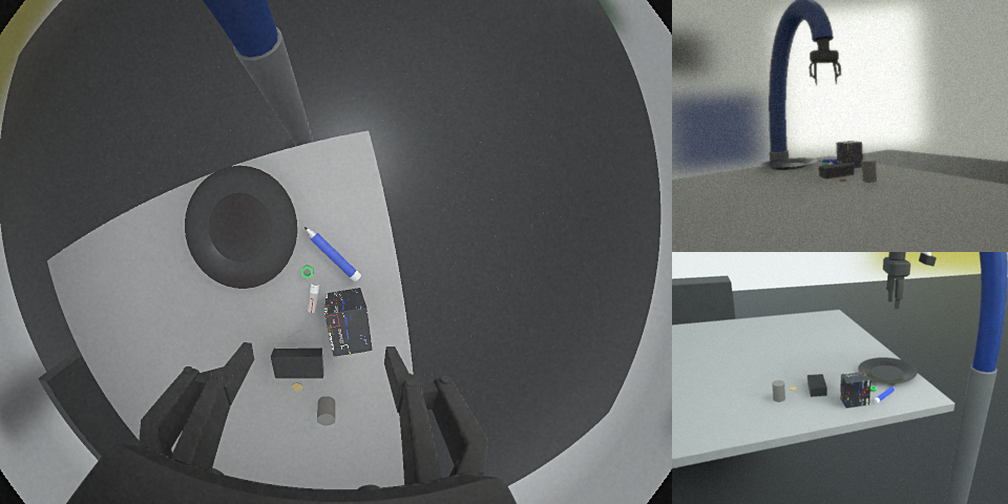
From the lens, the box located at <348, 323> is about 339 millimeters away.
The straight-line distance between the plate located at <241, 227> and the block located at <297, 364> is 258 millimeters.
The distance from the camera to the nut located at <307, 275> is 405 millimeters.
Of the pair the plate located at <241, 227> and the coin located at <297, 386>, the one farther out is the coin.
